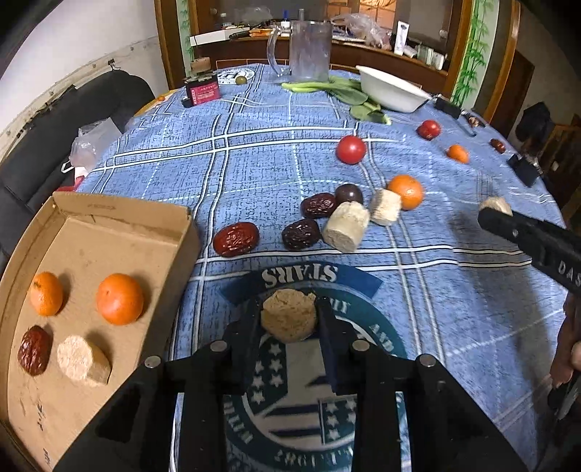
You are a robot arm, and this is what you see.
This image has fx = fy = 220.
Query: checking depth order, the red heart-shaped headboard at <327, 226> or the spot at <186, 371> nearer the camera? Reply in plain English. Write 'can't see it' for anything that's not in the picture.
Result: can't see it
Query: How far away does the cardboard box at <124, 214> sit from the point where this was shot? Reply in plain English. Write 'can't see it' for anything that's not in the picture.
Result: 139 mm or so.
